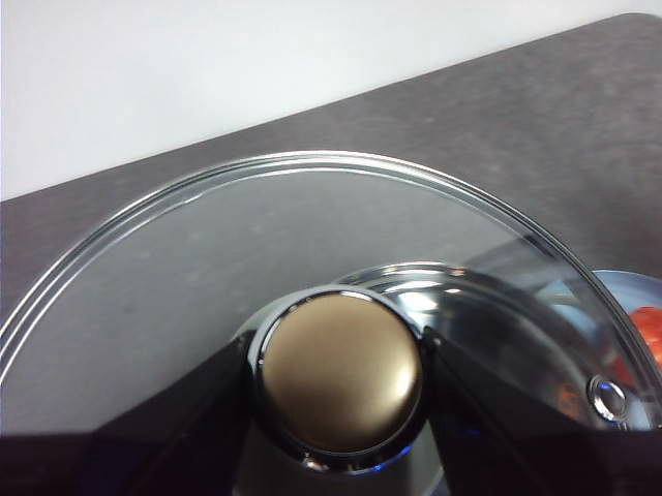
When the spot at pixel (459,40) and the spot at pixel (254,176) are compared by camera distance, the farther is the spot at pixel (459,40).
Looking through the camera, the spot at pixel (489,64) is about 871 millimetres away.
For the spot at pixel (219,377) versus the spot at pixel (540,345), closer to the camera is the spot at pixel (219,377).
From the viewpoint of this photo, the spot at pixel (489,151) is 692 millimetres away.
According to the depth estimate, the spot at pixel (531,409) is 86 millimetres from the camera.
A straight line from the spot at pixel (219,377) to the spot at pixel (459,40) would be 833 millimetres long.
